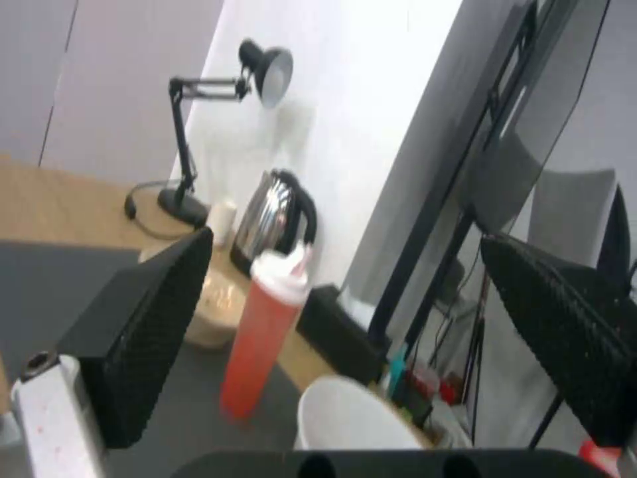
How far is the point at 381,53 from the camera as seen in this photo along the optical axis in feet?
2.808

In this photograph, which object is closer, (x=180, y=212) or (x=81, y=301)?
(x=81, y=301)

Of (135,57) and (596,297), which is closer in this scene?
(596,297)

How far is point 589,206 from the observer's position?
4.479 feet

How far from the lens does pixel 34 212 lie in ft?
1.947

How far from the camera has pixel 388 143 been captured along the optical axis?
0.833 metres

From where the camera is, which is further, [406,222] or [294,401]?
[406,222]

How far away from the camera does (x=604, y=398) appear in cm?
7.4

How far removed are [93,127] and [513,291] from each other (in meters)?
1.353

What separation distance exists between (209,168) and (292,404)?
32.55 inches

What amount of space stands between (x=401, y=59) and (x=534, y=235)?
135.2 cm

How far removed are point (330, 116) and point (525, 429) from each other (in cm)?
284.5

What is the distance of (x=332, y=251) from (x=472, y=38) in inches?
22.73

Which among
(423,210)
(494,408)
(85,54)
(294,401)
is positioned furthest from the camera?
(494,408)

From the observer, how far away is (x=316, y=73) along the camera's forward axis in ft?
3.157

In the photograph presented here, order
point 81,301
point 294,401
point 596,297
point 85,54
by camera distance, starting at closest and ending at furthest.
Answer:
point 596,297, point 81,301, point 294,401, point 85,54

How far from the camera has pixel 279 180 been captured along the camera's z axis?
0.864 meters

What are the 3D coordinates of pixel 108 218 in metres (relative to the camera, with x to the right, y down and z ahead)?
(-0.474, -0.034, 0.715)

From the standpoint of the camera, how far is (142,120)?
118.3cm

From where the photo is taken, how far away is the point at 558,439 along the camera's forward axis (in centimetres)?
243.0

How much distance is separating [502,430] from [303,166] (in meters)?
2.810

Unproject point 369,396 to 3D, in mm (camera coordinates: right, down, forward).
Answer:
(85, 203, 551)

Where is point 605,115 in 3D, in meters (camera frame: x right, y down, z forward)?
(2.312, -0.747, 2.587)
